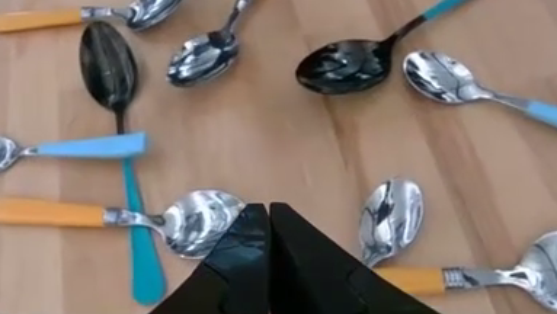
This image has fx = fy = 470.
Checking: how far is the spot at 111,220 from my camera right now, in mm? around 283 millimetres
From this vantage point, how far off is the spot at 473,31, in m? around 0.304 metres
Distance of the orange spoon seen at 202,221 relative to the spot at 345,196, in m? around 0.082 metres
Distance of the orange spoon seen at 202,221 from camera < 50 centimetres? yes
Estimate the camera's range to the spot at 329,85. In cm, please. around 27.7 centimetres
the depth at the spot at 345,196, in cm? around 27.5 centimetres
